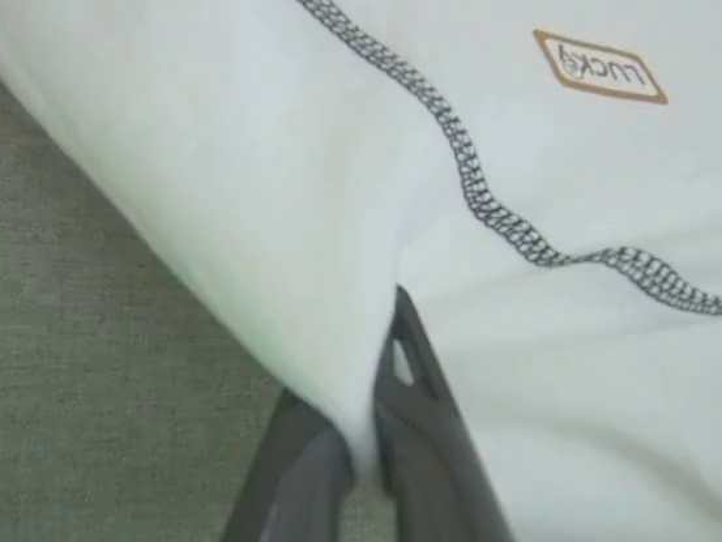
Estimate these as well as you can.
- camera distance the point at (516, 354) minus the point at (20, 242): 33 millimetres
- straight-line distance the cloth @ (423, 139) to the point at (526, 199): 43 millimetres
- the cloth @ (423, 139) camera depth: 163 millimetres
